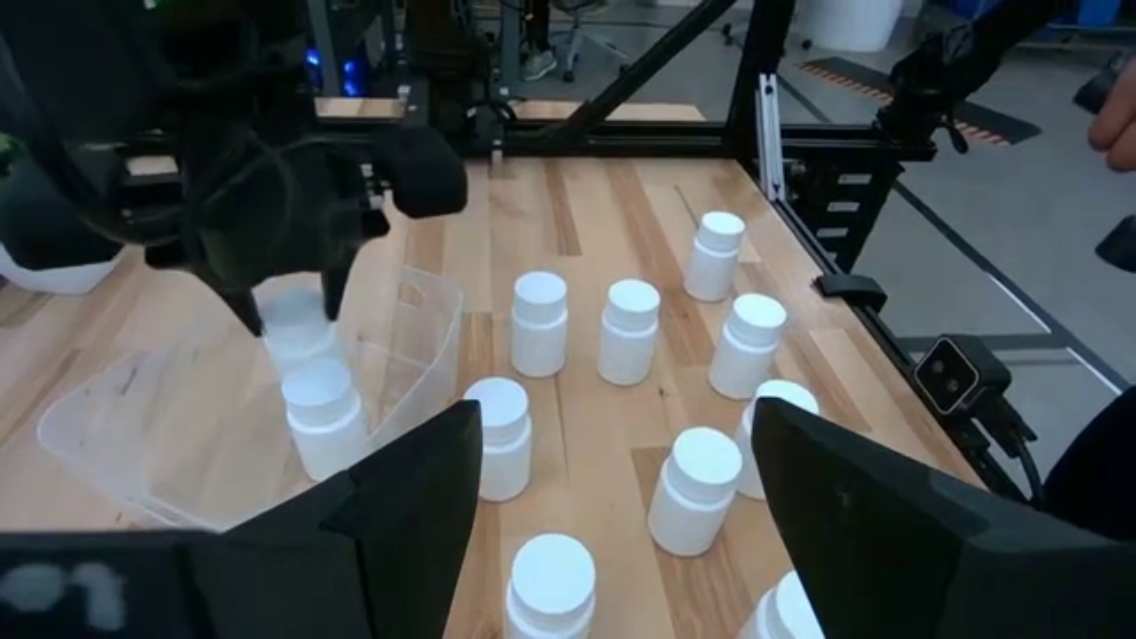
### The bottle near [700, 471] less wide than 20 millimeters? Return JSON.
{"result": false}

